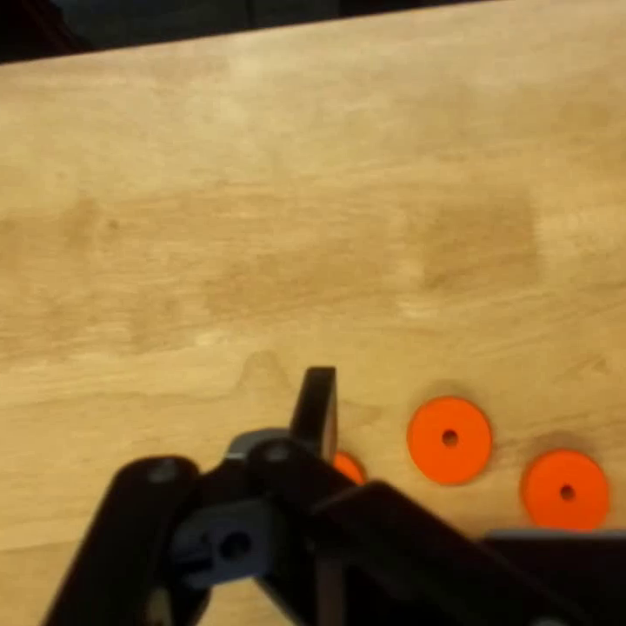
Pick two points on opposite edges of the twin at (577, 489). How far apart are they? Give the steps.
Real size ≈ 3.9 cm
Opposite edges: (519, 489), (609, 489)
Size in pixels = 609 - 519 = 90 px
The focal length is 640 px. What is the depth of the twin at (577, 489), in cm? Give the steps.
Distance = focal length × real size / size in pixels = 640 × 3.9 / 90 = 27.7 cm
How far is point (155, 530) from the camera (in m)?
0.093
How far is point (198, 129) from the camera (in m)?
0.305
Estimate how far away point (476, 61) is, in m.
0.309
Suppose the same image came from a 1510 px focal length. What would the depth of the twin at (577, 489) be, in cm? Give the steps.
Distance = focal length × real size / size in pixels = 1510 × 3.9 / 90 = 65.4 cm
